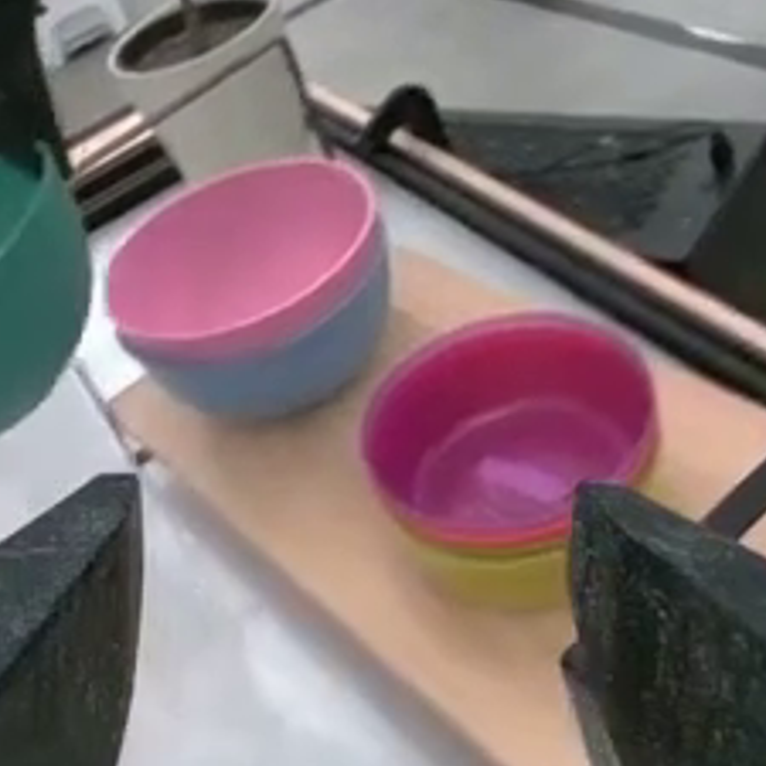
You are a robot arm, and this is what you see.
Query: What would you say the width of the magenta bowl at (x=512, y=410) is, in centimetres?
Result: The magenta bowl at (x=512, y=410): about 11.7cm.
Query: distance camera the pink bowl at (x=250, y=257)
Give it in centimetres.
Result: I'd say 61.8cm.
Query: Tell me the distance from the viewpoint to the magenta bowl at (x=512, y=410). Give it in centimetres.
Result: Approximately 49.6cm.
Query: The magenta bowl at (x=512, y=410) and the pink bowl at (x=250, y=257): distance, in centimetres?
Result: I'd say 18.7cm.
